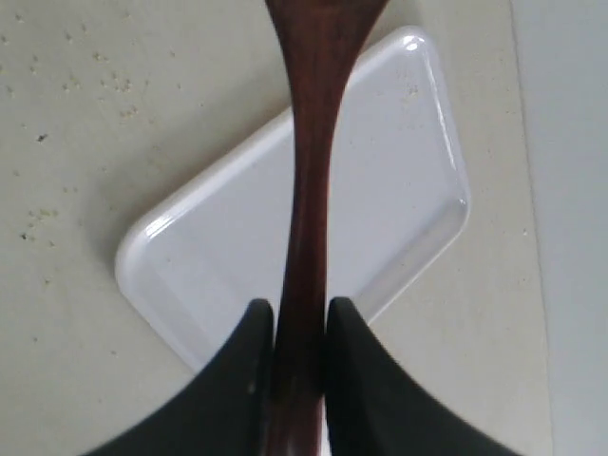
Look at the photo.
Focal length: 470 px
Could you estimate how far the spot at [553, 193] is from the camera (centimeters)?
47 centimeters
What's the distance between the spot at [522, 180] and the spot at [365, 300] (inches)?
8 inches
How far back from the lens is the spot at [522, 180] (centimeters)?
47 centimeters
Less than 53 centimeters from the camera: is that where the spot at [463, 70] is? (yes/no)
yes
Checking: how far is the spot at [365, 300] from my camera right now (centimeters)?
38 centimeters
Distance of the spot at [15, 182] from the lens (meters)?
0.22 meters
